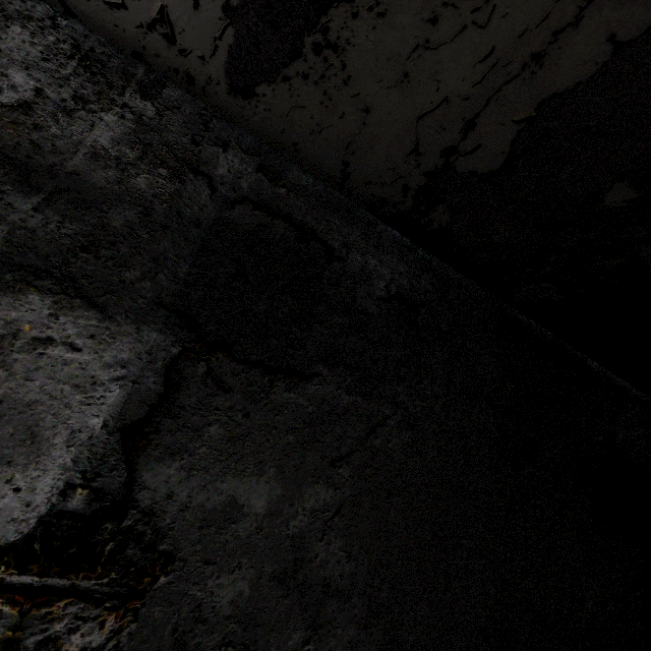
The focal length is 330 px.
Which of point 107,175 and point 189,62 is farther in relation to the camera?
point 189,62

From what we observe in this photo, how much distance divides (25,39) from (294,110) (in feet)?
5.49

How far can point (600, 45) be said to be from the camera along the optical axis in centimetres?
173

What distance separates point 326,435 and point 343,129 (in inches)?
89.5

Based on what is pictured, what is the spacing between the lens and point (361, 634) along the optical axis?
2.08 meters

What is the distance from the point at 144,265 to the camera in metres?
2.00

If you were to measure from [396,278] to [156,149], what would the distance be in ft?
7.12

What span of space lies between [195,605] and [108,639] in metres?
0.38

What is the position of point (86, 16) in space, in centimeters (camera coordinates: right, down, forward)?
(-158, -205, 216)

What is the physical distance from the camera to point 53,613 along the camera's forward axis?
1.44 m

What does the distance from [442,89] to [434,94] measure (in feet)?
0.18

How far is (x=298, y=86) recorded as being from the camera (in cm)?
226

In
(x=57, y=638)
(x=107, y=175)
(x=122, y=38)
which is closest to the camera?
(x=57, y=638)

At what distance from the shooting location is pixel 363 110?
2.30m

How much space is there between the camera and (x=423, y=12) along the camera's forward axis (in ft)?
5.81

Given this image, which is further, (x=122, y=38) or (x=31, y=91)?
(x=122, y=38)

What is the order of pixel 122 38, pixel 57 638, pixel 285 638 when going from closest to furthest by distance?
1. pixel 57 638
2. pixel 285 638
3. pixel 122 38

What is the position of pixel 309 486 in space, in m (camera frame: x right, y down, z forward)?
(-0.10, 1.07, 2.16)

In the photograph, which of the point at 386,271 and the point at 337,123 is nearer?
the point at 337,123

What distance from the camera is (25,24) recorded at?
202 cm

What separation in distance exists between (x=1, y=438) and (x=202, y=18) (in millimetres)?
2587

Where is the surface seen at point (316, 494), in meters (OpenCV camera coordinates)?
(-0.06, 1.13, 2.17)

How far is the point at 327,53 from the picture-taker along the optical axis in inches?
80.4
